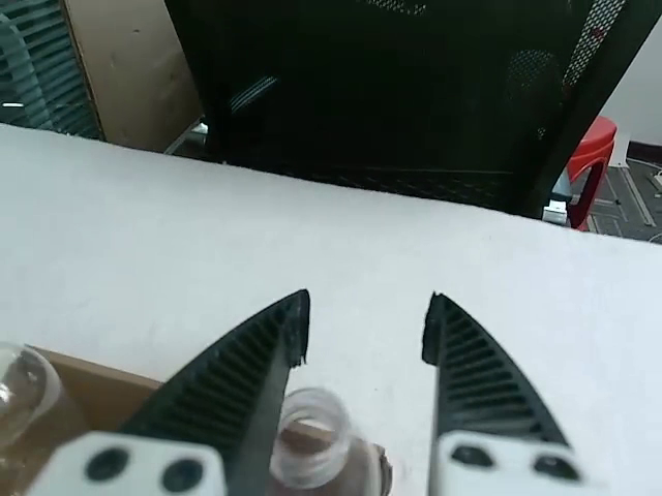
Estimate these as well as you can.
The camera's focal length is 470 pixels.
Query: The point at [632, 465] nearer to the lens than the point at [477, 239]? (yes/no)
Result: Yes
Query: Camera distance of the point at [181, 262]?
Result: 35.0 centimeters
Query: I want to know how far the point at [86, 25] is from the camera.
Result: 84.3 centimeters
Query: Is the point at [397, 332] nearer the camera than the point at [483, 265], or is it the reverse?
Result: The point at [397, 332]
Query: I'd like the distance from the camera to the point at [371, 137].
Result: 53.1 centimeters
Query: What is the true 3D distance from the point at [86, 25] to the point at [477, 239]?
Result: 81.7 centimeters
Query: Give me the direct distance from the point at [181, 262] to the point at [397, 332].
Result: 16.8 centimeters
